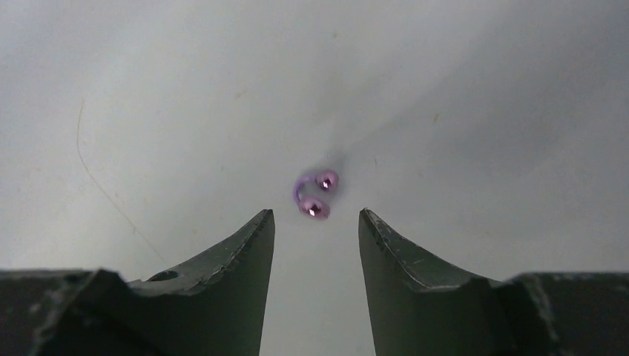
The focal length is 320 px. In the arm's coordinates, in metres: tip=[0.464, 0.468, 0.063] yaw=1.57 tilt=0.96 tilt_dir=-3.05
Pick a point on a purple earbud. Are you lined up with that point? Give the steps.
Purple earbud: pixel (311, 205)
Going straight down, the gripper lands at: (323, 213)
Offset right in the picture ≈ -0.007 m
Offset up in the picture ≈ 0.004 m
Picture right, in the arm's axes = (cos(yaw), sin(yaw)) = (cos(1.57), sin(1.57)) = (0.001, 1.000)
Picture up, in the arm's axes = (-sin(yaw), cos(yaw)) = (-1.000, 0.001)
Move = offset right * picture right + offset up * picture up = -0.007 * (0.001, 1.000) + 0.004 * (-1.000, 0.001) = (-0.004, -0.007) m
Goal = tip + move = (0.464, 0.468) + (-0.004, -0.007) = (0.460, 0.461) m
Length of the move = sqrt((-0.004)^2 + (-0.007)^2) = 0.008 m
Lined up (within 0.02 m)? 0.008 < 0.02, so yes
